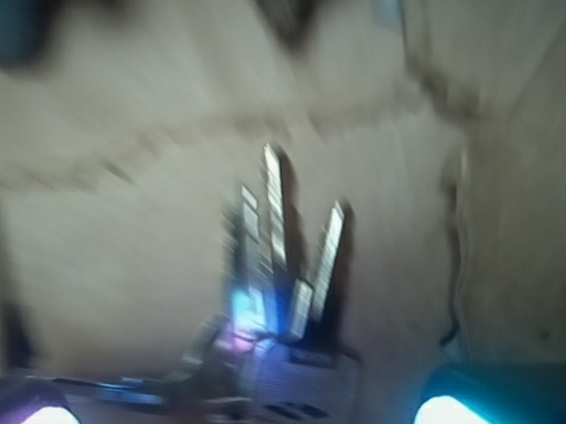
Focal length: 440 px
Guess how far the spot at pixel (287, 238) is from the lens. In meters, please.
0.099 meters
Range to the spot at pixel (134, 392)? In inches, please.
3.7 inches
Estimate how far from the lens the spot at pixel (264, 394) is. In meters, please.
0.095 meters
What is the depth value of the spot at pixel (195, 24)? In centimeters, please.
10.0 centimeters
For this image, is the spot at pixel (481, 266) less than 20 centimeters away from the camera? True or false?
true
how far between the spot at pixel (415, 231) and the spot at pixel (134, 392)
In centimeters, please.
7.4 centimeters
